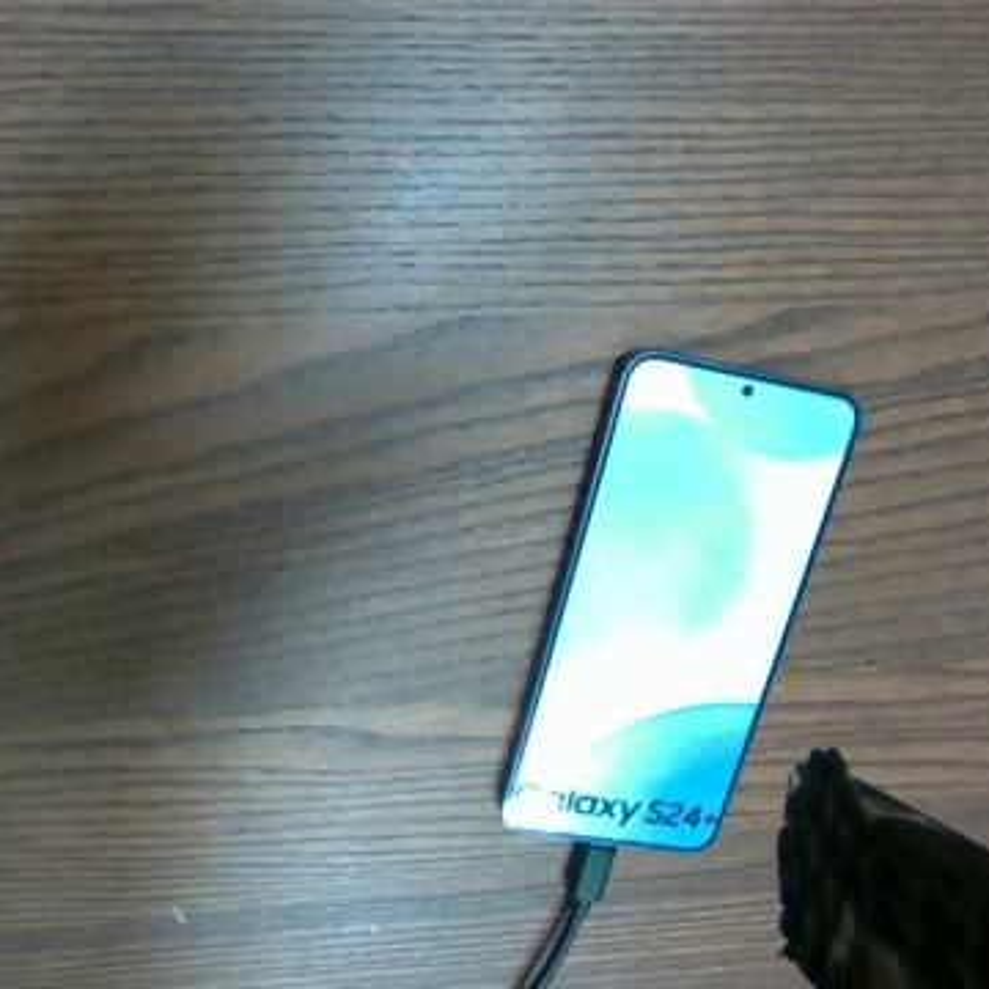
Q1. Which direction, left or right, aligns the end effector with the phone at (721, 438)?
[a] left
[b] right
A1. [b] right

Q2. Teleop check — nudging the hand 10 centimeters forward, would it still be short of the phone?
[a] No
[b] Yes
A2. [b] Yes

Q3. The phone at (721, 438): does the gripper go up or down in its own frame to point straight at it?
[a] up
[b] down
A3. [b] down

